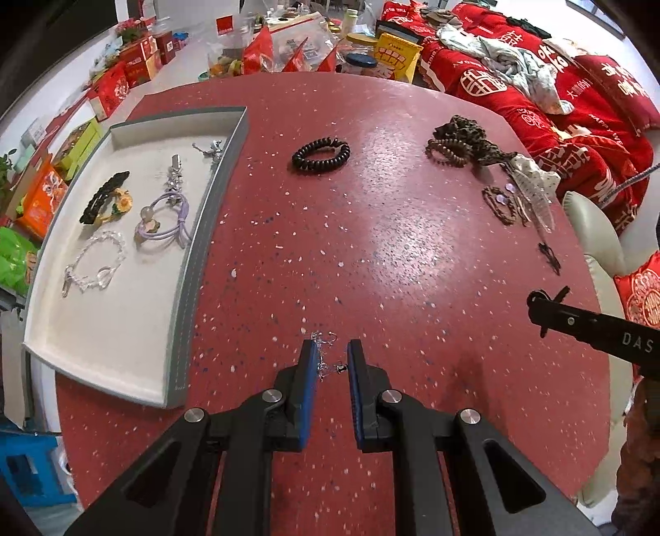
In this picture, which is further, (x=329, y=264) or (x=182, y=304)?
(x=329, y=264)

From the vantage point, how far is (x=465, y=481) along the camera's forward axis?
47 millimetres

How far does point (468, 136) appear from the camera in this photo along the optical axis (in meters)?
0.27

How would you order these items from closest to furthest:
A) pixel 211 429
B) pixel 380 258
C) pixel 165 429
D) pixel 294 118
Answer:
pixel 211 429 → pixel 165 429 → pixel 380 258 → pixel 294 118

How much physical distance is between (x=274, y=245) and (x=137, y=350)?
14.5cm

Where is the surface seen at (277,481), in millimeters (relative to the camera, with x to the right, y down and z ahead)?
(-39, 143, 137)

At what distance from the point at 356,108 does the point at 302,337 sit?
12.22 inches

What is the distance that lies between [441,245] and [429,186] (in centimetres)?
7.5

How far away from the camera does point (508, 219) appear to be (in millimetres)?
255

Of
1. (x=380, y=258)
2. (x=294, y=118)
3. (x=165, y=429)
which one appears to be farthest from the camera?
(x=294, y=118)

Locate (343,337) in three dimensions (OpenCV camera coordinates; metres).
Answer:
(0.008, 0.041, 0.183)

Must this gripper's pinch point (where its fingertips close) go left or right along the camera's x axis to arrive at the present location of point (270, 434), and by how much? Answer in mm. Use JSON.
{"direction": "left", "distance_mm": 18}

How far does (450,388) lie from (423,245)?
13.0 cm

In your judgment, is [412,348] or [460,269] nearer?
[412,348]

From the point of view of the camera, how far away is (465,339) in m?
0.20

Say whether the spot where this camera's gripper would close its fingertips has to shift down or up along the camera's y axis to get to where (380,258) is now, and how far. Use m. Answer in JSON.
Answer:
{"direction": "up", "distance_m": 0.054}

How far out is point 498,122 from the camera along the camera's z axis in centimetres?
38.3

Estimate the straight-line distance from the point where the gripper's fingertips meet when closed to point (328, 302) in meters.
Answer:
0.06

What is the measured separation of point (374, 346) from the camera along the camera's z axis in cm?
18.4

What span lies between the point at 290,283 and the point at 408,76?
0.76 m

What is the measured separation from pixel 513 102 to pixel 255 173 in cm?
130.3

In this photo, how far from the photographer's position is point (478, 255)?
0.758 ft

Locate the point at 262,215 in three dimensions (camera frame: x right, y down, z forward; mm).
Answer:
(-61, -58, 210)

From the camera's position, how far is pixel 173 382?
5.06 inches

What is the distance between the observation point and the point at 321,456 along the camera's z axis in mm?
149

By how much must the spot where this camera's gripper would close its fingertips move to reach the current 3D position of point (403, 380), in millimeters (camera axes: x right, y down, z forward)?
(54, 40, 47)

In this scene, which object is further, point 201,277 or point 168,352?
point 201,277
